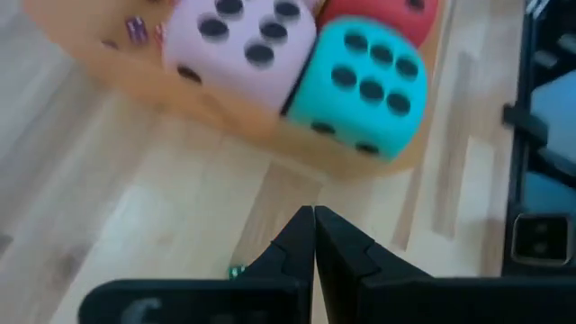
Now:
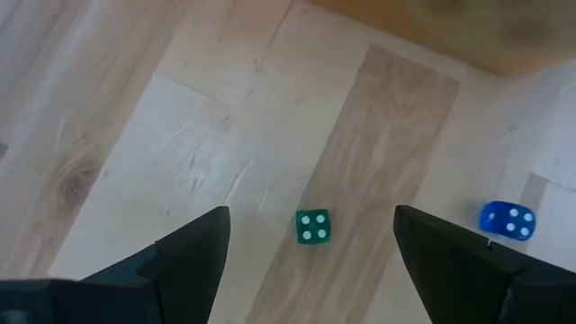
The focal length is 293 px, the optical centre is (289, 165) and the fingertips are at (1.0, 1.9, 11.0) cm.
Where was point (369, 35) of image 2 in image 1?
[270, 156]
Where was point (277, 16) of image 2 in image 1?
[215, 143]
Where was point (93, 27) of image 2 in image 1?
[84, 154]
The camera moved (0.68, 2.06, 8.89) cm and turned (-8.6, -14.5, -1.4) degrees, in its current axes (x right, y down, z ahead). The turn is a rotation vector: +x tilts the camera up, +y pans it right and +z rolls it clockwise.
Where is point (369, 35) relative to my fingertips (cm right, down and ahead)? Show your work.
Match in image 1: (270, 156)
Lens distortion: small
Without the rotation = (270, 156) rotated by (8.6, 14.5, 1.4) degrees = (346, 111)
Disparity in y = 111 - 35 = 76 px
Pixels from centre = 111 - 165 = -54 px
Depth = (focal length × move down - pixels from centre × move ahead) / disparity = (293 × 2.06 - (-54) × 8.89) / 76 = (603.58 - (-480.06)) / 76 = 1083.64 / 76 = 14.3 cm
Right of the camera = (x - centre x) × depth / focal length = (369 - 289) × 14.3 / 293 = 3.9 cm
Down from the camera = (y - centre y) × depth / focal length = (35 - 165) × 14.3 / 293 = -6.3 cm
From the fingertips = (right, down, depth) - fingertips = (3.9, -6.3, 14.3) - (1.0, 1.9, 11.0) = (2.9, -8.2, 3.3) cm
Between the fingers? no
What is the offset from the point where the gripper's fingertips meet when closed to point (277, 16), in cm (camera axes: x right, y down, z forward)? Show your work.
Match in image 1: (215, 143)
Lens distortion: small
Without the rotation = (215, 143) rotated by (8.6, 14.5, 1.4) degrees = (291, 98)
Disparity in y = 98 - 16 = 82 px
Pixels from centre = 98 - 165 = -67 px
Depth = (focal length × move down - pixels from centre × move ahead) / disparity = (293 × 2.06 - (-67) × 8.89) / 82 = (603.58 - (-595.63)) / 82 = 1199.21 / 82 = 14.6 cm
Right of the camera = (x - centre x) × depth / focal length = (277 - 289) × 14.6 / 293 = -0.6 cm
Down from the camera = (y - centre y) × depth / focal length = (16 - 165) × 14.6 / 293 = -7.4 cm
From the fingertips = (right, down, depth) - fingertips = (-0.6, -7.4, 14.6) - (1.0, 1.9, 11.0) = (-1.6, -9.3, 3.6) cm
Between the fingers? no
